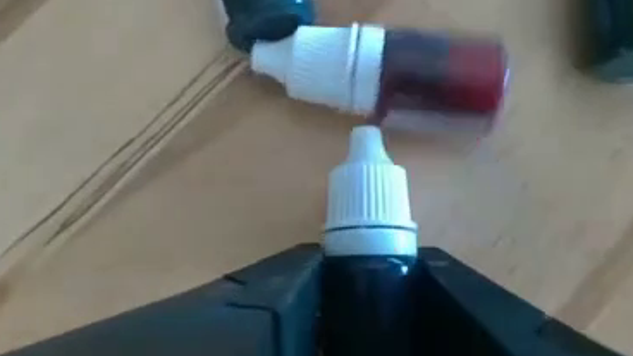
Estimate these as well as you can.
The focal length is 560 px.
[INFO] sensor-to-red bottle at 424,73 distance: 10.3 centimetres
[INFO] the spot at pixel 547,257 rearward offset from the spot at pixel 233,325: 4.3 centimetres
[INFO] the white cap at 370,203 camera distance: 9.4 centimetres
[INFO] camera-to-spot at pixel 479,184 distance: 11.2 centimetres
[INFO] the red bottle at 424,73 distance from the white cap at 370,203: 2.8 centimetres
